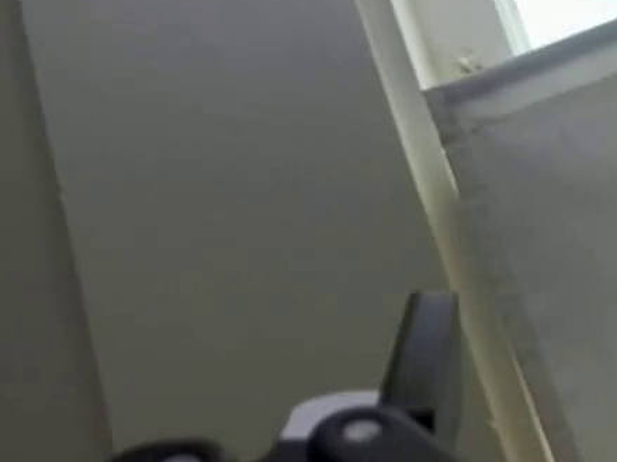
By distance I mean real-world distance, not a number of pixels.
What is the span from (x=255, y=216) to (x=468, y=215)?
8.4cm

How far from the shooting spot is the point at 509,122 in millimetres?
398

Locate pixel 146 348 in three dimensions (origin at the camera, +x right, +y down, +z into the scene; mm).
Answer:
(-59, 45, 421)

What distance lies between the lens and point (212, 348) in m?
0.41

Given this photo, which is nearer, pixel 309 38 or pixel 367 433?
pixel 367 433

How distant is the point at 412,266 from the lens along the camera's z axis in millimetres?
392

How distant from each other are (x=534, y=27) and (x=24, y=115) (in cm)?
22.4

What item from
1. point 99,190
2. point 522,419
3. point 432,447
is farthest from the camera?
point 99,190

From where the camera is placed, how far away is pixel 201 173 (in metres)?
0.43

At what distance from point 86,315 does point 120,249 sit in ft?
0.09

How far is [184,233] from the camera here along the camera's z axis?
0.43m

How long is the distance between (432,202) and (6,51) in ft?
0.68

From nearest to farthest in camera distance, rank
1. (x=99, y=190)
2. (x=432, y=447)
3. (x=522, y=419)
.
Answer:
1. (x=432, y=447)
2. (x=522, y=419)
3. (x=99, y=190)

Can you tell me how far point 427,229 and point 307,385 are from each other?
0.07m

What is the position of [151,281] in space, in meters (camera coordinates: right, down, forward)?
(-0.059, 0.019, 0.427)

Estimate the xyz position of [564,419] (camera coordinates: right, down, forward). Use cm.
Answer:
(9.1, 6.8, 36.3)

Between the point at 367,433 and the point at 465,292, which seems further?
the point at 465,292

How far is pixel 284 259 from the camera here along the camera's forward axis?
0.41m

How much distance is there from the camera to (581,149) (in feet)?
1.26

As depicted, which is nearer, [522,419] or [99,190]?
[522,419]

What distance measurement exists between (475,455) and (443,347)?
24.5 cm

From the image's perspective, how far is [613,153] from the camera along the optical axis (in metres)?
0.38

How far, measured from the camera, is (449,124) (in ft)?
1.34
